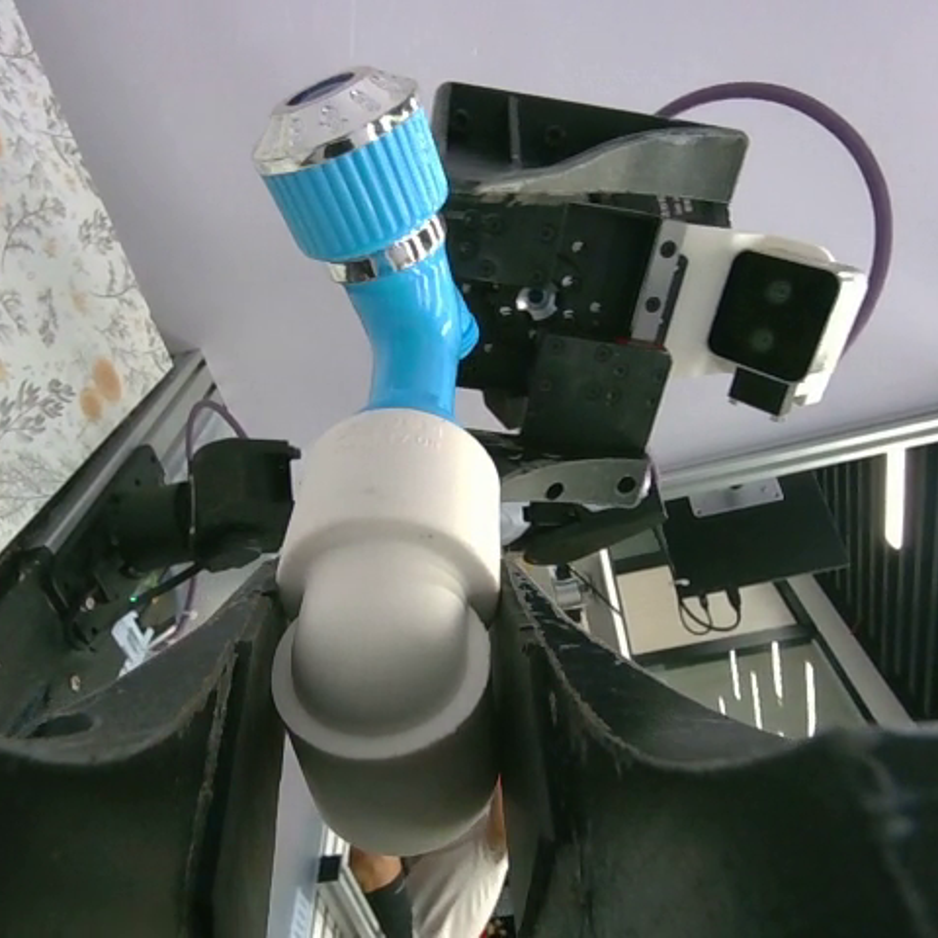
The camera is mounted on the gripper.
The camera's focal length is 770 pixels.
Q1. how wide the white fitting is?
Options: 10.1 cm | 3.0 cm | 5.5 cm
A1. 3.0 cm

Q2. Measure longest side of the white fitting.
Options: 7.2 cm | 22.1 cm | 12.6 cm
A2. 7.2 cm

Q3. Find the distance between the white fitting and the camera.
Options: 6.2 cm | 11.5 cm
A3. 11.5 cm

